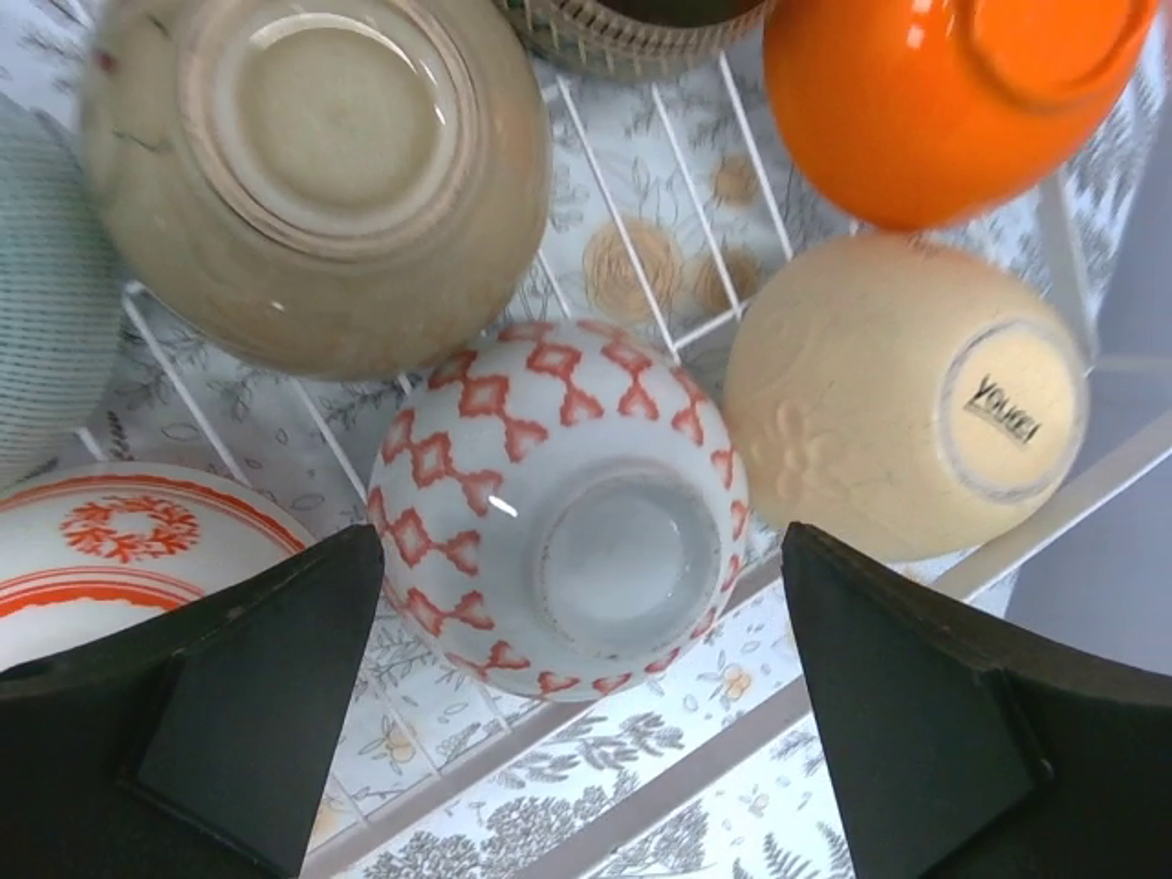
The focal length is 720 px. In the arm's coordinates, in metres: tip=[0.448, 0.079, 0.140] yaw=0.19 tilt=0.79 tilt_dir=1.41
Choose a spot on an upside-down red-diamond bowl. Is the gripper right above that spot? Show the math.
Upside-down red-diamond bowl: pixel (552, 515)
Where the gripper would land: (557, 522)
Error right in the image ~ -0.001 m
Error up in the image ~ 0.001 m
Image right, in the arm's axes = (cos(yaw), sin(yaw)) = (cos(0.19), sin(0.19)) = (0.982, 0.189)
Image up, in the arm's axes = (-sin(yaw), cos(yaw)) = (-0.189, 0.982)
Move = error right * image right + error up * image up = -0.001 * (0.982, 0.189) + 0.001 * (-0.189, 0.982) = (-0.001, 0.001) m
Goal = tip + move = (0.448, 0.079) + (-0.001, 0.001) = (0.447, 0.080) m
Length of the move = sqrt((-0.001)**2 + 0.001**2) = 0.001 m
Lined up (within 0.02 m)? 0.001 < 0.02, so yes
